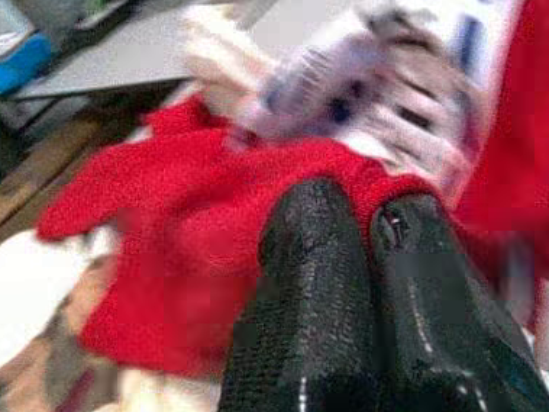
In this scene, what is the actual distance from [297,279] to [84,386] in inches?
12.04

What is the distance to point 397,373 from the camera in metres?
0.062

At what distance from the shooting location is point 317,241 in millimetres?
74

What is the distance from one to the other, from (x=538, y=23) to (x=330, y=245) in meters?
0.173

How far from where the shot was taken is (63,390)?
0.350 meters

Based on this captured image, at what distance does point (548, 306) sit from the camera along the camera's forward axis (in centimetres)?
23.0

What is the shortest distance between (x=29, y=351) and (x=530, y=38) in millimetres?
344

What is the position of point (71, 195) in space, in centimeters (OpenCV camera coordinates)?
(-14.3, -0.8, 42.2)

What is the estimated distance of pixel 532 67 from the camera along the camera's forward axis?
0.202 metres

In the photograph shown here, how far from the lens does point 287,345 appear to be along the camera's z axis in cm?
6.2

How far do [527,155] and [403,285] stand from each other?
154 millimetres

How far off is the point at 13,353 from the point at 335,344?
38.4 cm

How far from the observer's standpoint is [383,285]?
0.073 m

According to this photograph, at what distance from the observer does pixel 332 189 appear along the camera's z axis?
0.085 meters

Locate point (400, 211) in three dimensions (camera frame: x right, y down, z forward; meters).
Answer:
(0.018, 0.001, 0.082)

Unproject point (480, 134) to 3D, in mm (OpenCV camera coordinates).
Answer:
(75, -26, 208)

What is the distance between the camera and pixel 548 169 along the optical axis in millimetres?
198
